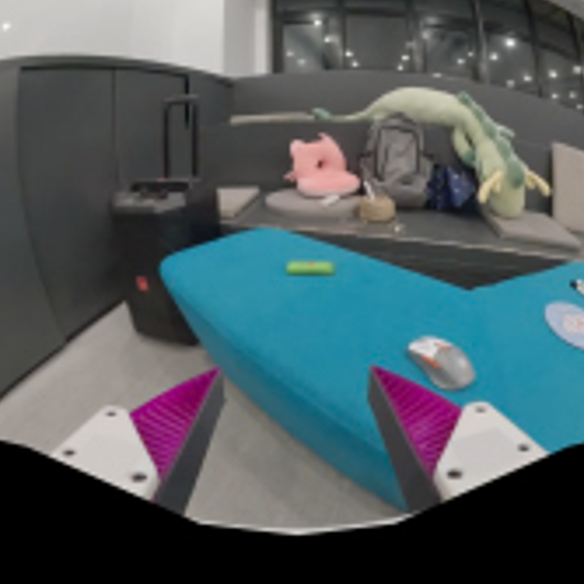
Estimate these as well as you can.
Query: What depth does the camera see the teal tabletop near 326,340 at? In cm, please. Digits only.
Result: 52.3
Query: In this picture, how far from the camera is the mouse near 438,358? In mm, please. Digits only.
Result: 417
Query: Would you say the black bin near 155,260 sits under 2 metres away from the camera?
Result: yes
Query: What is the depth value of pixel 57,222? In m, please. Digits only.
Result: 0.894
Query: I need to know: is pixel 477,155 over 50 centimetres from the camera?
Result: yes
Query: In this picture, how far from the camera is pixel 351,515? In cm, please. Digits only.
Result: 58.7
